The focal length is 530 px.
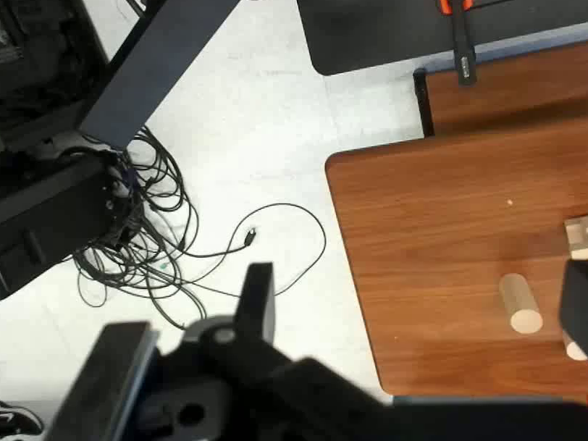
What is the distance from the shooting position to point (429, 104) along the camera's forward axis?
1214 mm

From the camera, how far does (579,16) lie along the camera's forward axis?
474mm

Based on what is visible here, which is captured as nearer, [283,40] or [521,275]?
[521,275]

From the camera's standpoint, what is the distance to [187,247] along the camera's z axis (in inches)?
70.71

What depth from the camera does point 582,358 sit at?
61.1 cm

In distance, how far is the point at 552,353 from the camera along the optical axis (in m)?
0.631

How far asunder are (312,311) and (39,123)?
3.175 feet

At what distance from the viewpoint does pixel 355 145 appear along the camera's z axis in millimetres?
1432

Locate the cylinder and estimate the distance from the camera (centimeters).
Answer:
(520, 303), 54.2 centimeters

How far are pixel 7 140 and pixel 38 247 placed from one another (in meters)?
0.308

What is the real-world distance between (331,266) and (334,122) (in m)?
0.469

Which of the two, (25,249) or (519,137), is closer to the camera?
(519,137)

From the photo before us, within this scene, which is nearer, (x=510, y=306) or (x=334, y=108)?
(x=510, y=306)

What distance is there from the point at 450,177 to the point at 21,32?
112.4 centimetres

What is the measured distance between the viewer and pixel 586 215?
1.780 ft

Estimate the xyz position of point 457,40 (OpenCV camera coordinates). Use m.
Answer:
(0.153, -0.169, 0.488)

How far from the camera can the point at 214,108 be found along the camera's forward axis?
1.521 metres

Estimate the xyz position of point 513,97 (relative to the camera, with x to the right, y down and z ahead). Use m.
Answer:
(0.484, -0.272, 1.143)
